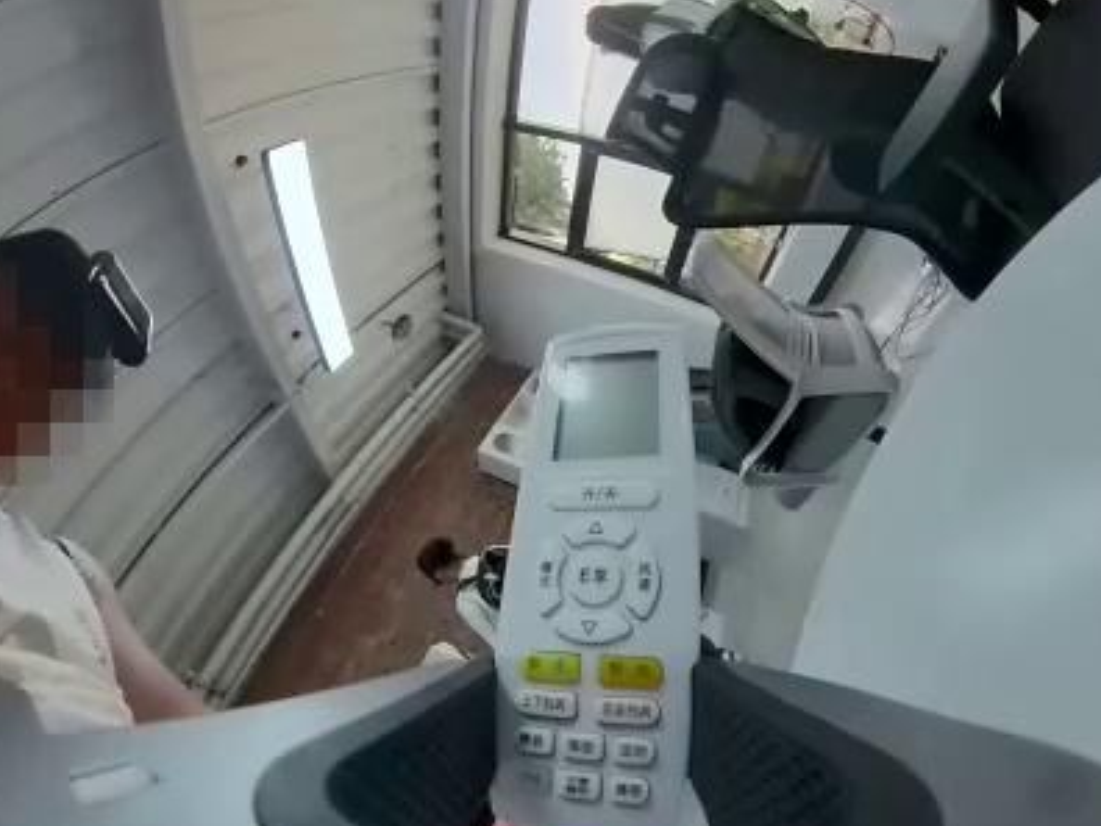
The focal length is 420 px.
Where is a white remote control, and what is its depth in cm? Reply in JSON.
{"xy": [599, 624], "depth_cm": 9.4}
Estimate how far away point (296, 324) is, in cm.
230.3
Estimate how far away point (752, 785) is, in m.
0.066
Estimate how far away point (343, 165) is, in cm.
208.3
